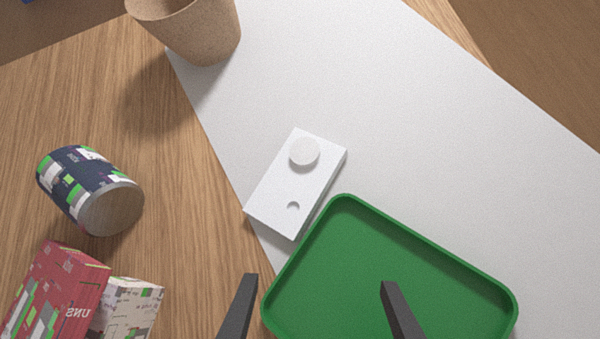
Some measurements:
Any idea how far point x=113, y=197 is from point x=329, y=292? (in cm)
Roughly 25.6 cm
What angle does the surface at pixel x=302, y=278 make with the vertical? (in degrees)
Roughly 90 deg
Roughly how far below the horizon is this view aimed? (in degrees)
Roughly 63 deg
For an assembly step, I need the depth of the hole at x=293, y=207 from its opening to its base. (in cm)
Roughly 0.4 cm
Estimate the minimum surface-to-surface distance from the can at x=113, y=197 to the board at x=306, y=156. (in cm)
Roughly 13.2 cm
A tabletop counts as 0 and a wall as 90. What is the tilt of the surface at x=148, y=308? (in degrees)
Roughly 90 deg
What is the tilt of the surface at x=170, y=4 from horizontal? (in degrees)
Roughly 79 deg
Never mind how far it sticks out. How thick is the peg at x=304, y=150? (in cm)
Roughly 3.5 cm
